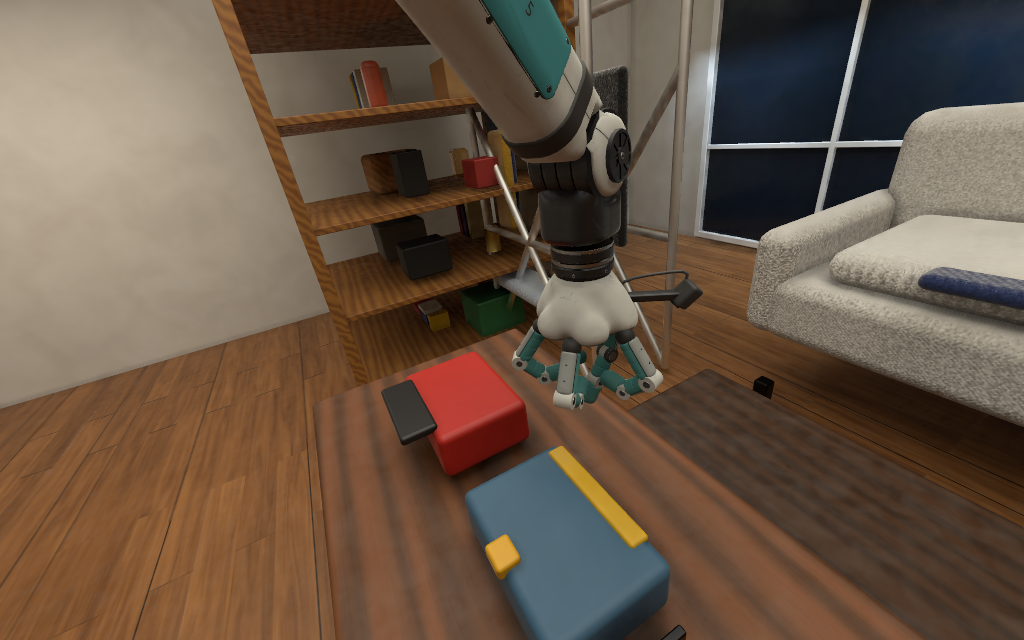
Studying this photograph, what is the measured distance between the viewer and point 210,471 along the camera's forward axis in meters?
1.781

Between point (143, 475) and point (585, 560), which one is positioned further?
point (143, 475)

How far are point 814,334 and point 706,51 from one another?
9.679ft

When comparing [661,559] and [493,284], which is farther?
[493,284]

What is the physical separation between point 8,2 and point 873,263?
4.157 meters

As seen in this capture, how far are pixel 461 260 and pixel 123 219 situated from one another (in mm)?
2246

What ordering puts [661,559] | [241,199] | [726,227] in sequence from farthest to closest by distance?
[726,227] → [241,199] → [661,559]

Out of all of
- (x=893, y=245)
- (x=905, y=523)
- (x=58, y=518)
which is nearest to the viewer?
(x=905, y=523)

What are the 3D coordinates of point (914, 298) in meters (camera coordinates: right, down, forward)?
(1.229, -0.066, 1.180)

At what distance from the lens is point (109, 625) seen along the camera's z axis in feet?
4.013

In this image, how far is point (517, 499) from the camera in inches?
16.14

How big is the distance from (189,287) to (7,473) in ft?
4.405

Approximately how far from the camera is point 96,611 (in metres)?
1.268

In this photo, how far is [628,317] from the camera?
36.2 centimetres

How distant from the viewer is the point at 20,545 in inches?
60.83

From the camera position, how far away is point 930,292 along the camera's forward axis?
3.714 ft

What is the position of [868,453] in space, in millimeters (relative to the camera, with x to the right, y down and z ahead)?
(838, 314, 909)

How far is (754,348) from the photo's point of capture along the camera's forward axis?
2.086 meters

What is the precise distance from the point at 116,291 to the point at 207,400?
1.137 meters

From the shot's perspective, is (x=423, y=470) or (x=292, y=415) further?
(x=292, y=415)

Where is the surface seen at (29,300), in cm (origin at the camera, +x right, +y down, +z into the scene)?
(-305.5, -12.3, 244.8)

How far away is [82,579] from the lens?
1377 millimetres

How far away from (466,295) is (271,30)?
5.244 feet
